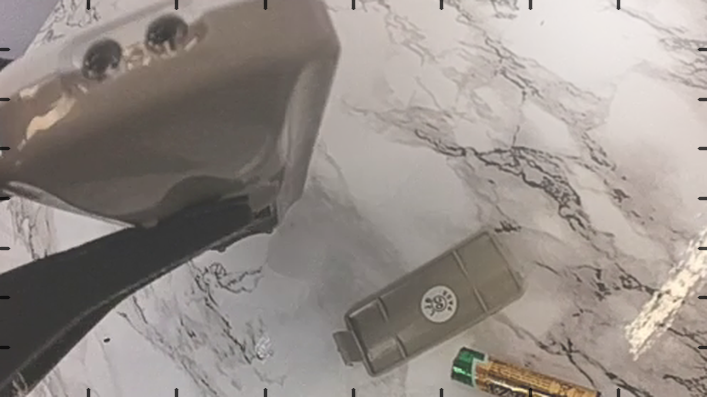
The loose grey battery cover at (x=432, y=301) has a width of 2 centimeters.
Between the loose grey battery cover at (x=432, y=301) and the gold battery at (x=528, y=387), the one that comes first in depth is the gold battery.
